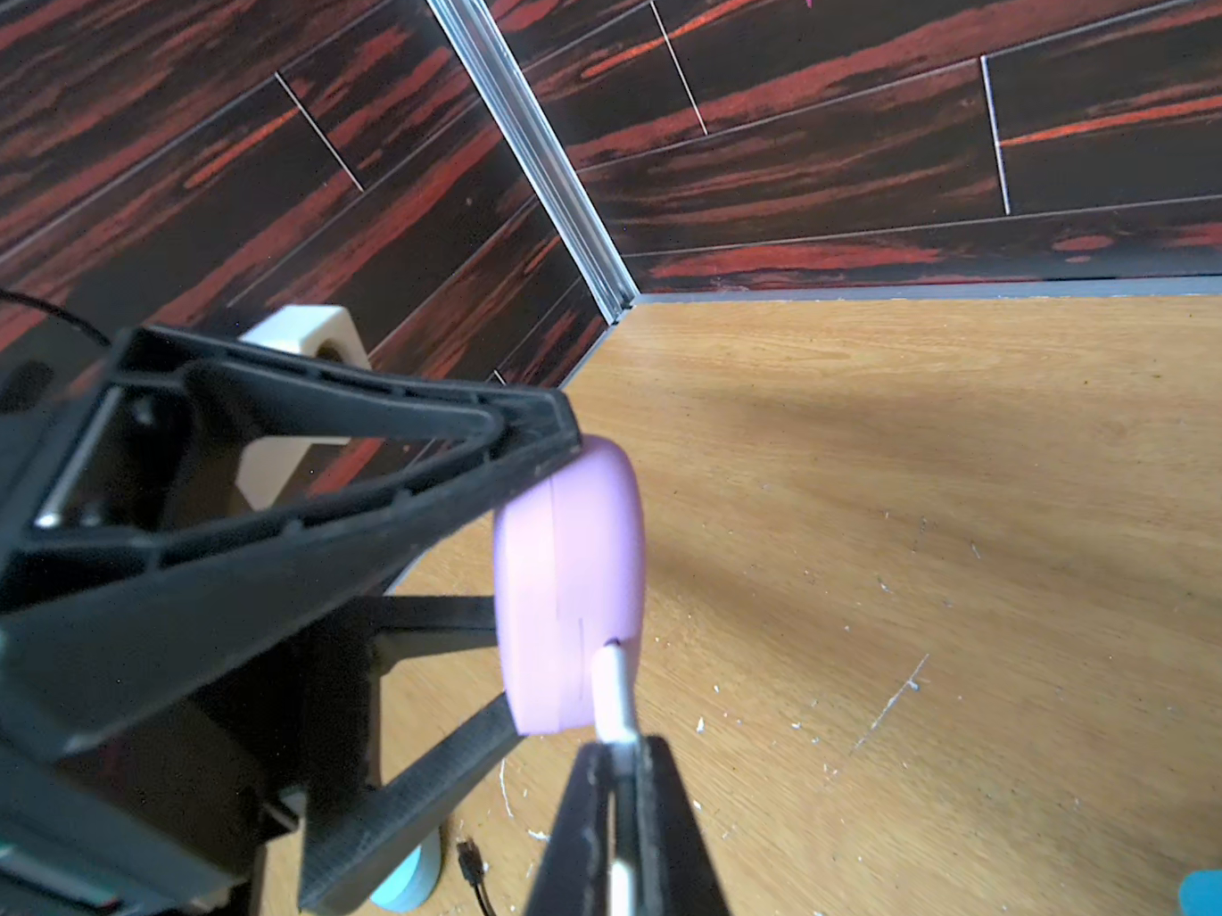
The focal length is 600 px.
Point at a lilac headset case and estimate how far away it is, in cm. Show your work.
Pixel: (569, 534)
Edge pixels: (567, 464), (573, 728)
Apparent span = sqrt((573 - 567)^2 + (728 - 464)^2) = 264 px
True span ≈ 4.6 cm
Distance = focal length * true span / apparent span = 600 * 4.6 / 264 = 10.5 cm
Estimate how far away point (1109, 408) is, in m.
0.344
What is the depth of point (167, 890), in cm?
9.7
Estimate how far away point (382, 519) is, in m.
0.084
